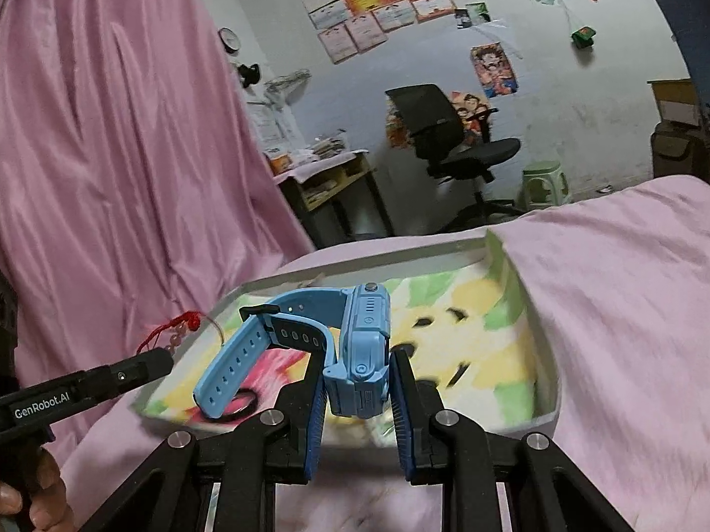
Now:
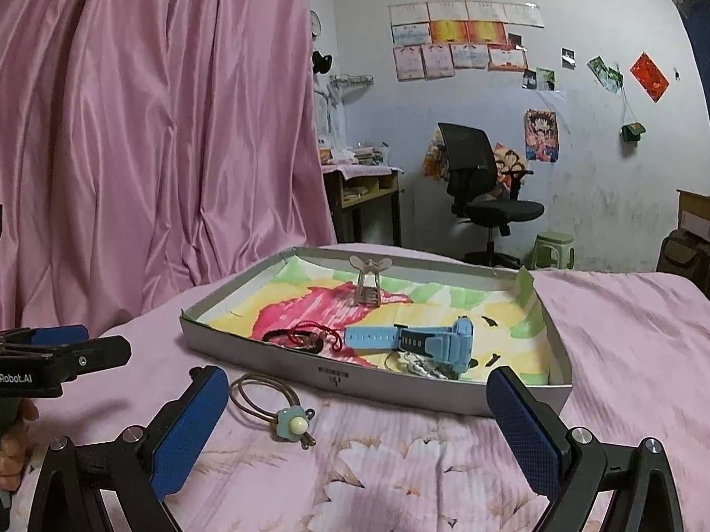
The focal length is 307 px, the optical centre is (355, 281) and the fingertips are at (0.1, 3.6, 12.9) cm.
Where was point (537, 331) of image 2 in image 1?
[517, 313]
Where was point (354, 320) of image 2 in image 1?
[294, 358]
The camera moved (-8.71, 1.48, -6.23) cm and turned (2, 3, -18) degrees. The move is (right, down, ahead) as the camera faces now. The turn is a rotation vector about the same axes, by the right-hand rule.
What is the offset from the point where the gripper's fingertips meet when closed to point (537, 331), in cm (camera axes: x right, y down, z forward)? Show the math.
Match in image 1: (517, 313)
Lens distortion: too large to triangulate
Estimated depth ≈ 27.9 cm
Right of the camera ≈ 19.2 cm
Down from the camera ≈ 5.3 cm
Offset = (right, down, depth) - fingertips = (19.2, 5.3, 27.9) - (0.1, 3.6, 12.9) = (19.1, 1.7, 15.0) cm
Between the fingers? no
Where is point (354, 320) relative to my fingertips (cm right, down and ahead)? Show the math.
Match in image 1: (294, 358)
Lens distortion: small
Corrected for the turn = (294, 358) rotated by (-2, -3, 18) degrees = (254, 345)
Shift in x = 254 - 354 = -100 px
Pixels from centre = 254 - 355 = -101 px
Depth = (focal length × move right - pixels from centre × move ahead) / shift = (307 × (-8.71) - (-101) × (-6.23)) / (-100) = (-2673.97 - 629.23) / (-100) = -3303.2 / (-100) = 33.0 cm
Right of the camera = (x - centre x) × depth / focal length = (354 - 355) × 33.0 / 307 = -0.1 cm
Down from the camera = (y - centre y) × depth / focal length = (320 - 281) × 33.0 / 307 = 4.2 cm
Offset = (right, down, depth) - fingertips = (-0.1, 4.2, 33.0) - (0.1, 3.6, 12.9) = (-0.2, 0.6, 20.1) cm
Between the fingers? no
